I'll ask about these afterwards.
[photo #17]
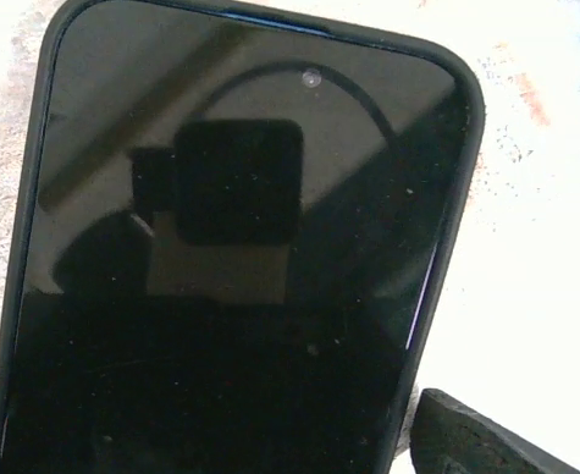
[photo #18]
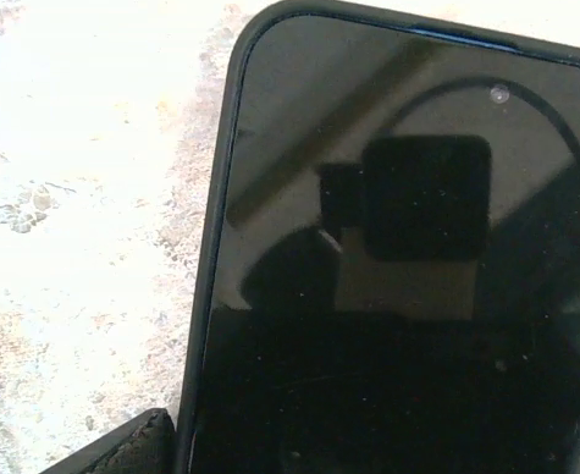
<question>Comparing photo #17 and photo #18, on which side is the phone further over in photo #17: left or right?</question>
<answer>left</answer>
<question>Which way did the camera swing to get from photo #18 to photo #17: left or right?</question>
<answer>right</answer>
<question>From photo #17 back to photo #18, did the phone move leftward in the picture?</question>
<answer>no</answer>
